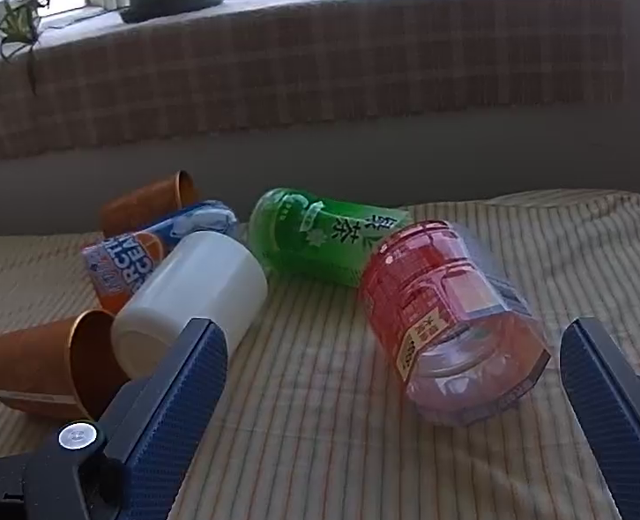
Out of the red bottle seen at (x=449, y=323) and pixel (x=569, y=149), closest to the camera is the red bottle seen at (x=449, y=323).
In the real scene, the red bottle seen at (x=449, y=323) and pixel (x=534, y=251) are separated by 0.19 m, point to point.
distance from pixel (x=147, y=474) to pixel (x=569, y=149) is roughly 0.59 m
From pixel (x=543, y=397) to pixel (x=151, y=450) it is 0.25 m.
Along the camera's viewing axis, pixel (x=543, y=397) is 0.28 m out.
